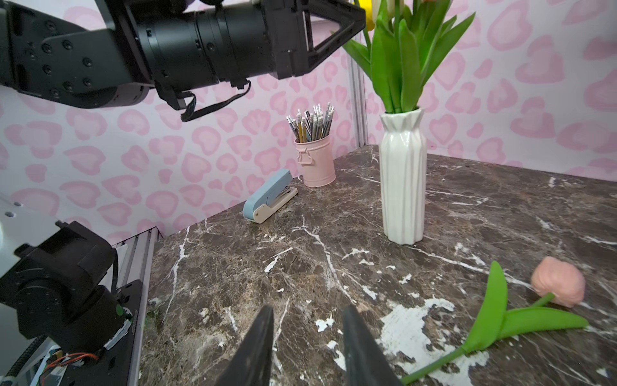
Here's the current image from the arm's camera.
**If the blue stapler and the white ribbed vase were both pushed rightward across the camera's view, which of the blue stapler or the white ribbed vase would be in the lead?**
the white ribbed vase

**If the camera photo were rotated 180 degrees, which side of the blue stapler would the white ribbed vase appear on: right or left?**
left

